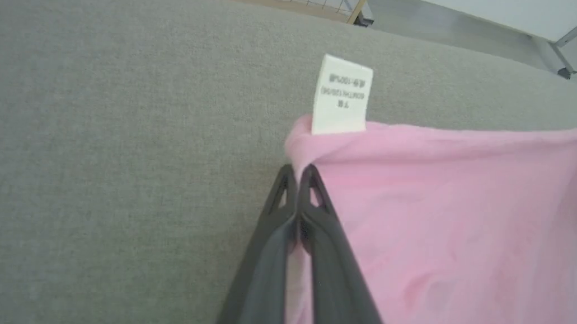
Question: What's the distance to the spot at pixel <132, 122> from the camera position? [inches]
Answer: 6.7 in.

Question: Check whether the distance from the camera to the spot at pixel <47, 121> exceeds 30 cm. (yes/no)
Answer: No.

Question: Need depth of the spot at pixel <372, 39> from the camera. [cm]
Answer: 30.0 cm.

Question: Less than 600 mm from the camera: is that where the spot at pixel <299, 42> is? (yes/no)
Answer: Yes.

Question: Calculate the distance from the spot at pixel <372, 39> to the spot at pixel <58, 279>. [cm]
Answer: 33.0 cm.

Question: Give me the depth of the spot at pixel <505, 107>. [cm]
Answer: 31.7 cm.

